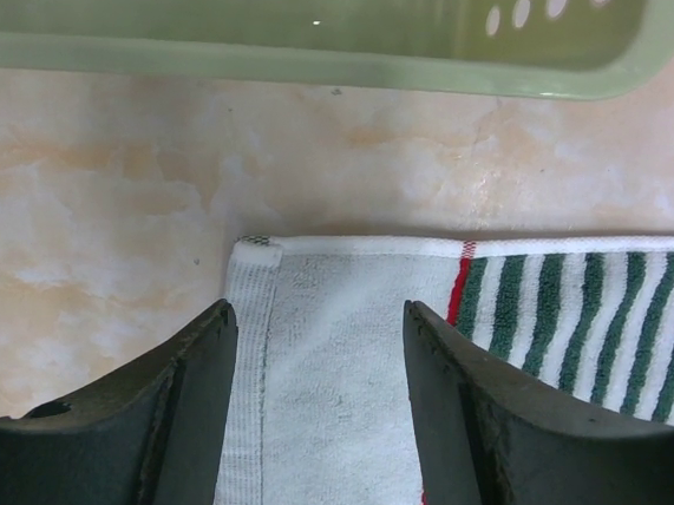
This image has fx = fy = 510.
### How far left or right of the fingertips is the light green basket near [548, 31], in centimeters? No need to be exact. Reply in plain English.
Estimate: 5 cm to the right.

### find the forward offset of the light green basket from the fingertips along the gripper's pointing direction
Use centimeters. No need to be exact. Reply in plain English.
About 4 cm along the axis.

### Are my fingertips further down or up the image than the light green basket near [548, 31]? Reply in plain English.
The fingertips are further down in the image.

